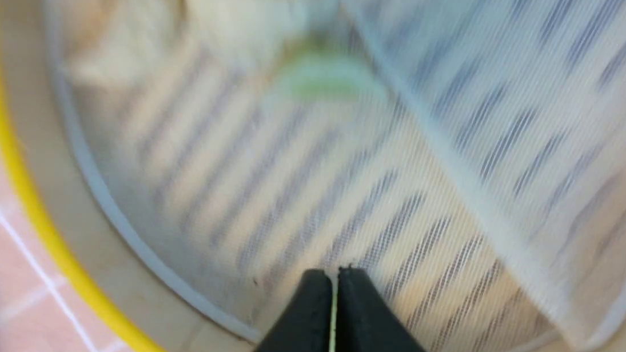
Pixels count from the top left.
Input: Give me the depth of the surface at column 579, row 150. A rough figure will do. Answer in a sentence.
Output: The distance between the lens and the surface at column 579, row 150 is 197 mm.
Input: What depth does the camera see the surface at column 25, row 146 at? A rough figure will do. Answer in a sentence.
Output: Relative to the camera, the surface at column 25, row 146 sits at a depth of 171 mm.
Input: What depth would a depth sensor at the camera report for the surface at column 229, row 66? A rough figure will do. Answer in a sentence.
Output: The camera depth at the surface at column 229, row 66 is 195 mm.
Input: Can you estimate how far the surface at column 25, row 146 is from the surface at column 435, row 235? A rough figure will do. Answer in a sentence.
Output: The surface at column 435, row 235 and the surface at column 25, row 146 sit about 150 mm from each other.
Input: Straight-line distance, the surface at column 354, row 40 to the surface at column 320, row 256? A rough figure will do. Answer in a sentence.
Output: The estimated distance from the surface at column 320, row 256 to the surface at column 354, row 40 is 85 mm.
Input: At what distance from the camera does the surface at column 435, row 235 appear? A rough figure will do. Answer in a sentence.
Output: The z-distance from the camera to the surface at column 435, row 235 is 206 mm.
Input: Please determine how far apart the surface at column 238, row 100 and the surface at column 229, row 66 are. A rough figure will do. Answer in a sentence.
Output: The distance from the surface at column 238, row 100 to the surface at column 229, row 66 is 13 mm.
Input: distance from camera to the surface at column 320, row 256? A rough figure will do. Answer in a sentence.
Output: The camera is separated from the surface at column 320, row 256 by 208 mm.
